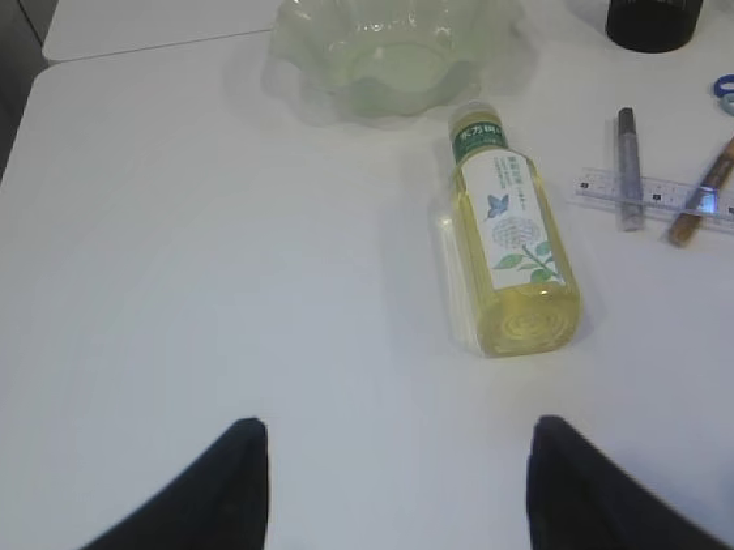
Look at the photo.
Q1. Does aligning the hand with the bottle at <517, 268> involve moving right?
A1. Yes

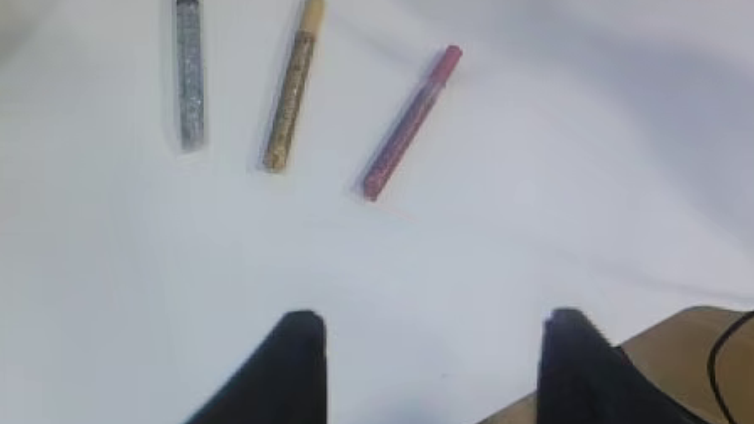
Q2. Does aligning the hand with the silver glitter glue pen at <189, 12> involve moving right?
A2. No

